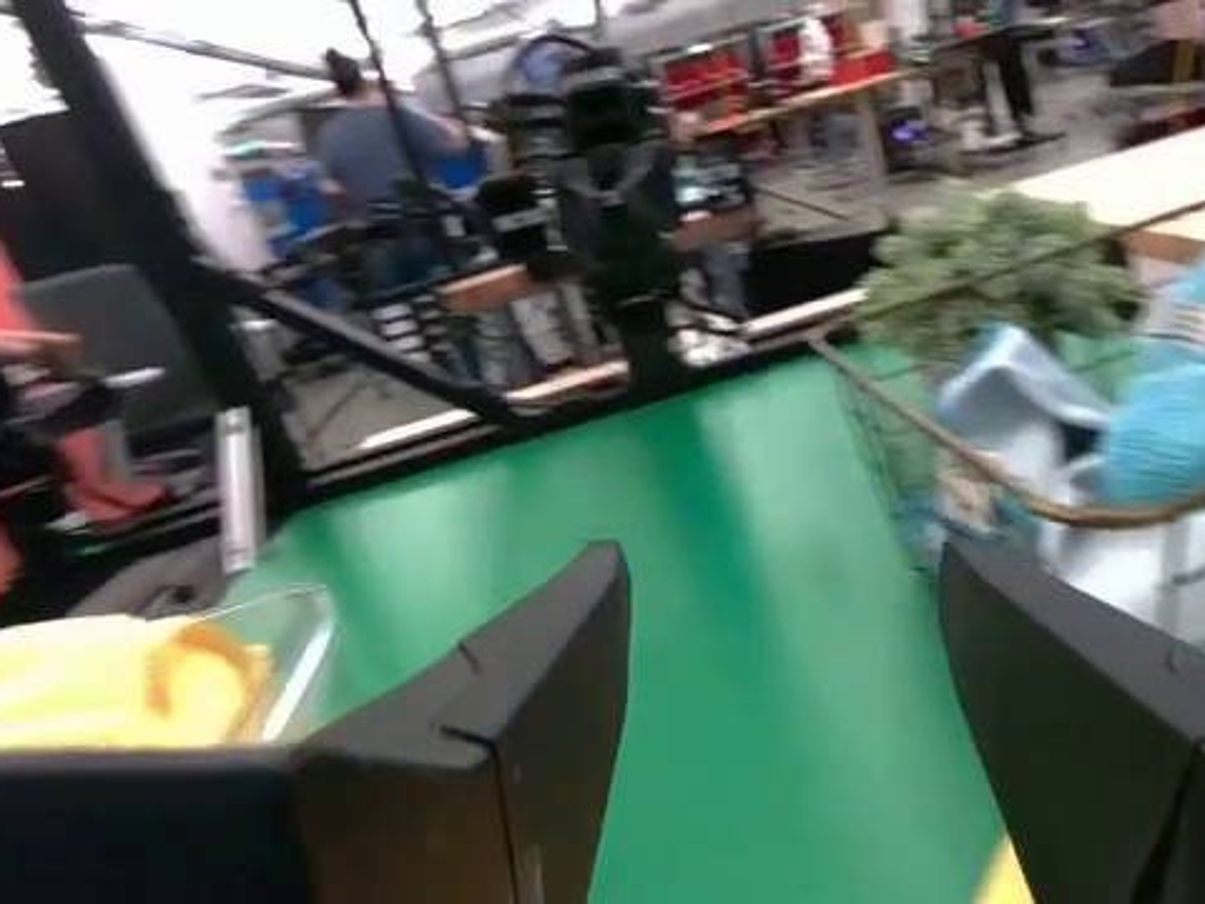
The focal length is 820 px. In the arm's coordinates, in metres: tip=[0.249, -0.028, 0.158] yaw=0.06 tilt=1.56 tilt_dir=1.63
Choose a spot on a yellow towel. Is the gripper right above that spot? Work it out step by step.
Yellow towel: pixel (114, 679)
Spot straight below the gripper: below the image
Error right in the image ≈ -0.221 m
Error up in the image ≈ 0.123 m
Image right, in the arm's axes = (cos(yaw), sin(yaw)) = (cos(0.06), sin(0.06)) = (0.998, 0.060)
Image up, in the arm's axes = (-sin(yaw), cos(yaw)) = (-0.060, 0.998)
Move = error right · image right + error up · image up = -0.221 · (0.998, 0.060) + 0.123 · (-0.060, 0.998) = (-0.228, 0.109) m
New position = tip + move = (0.249, -0.028) + (-0.228, 0.109) = (0.021, 0.081) m
Distance to move = √((-0.228)² + 0.109²) = 0.253 m
Lined up (within 0.02 m)? 0.253 ≥ 0.02, so no
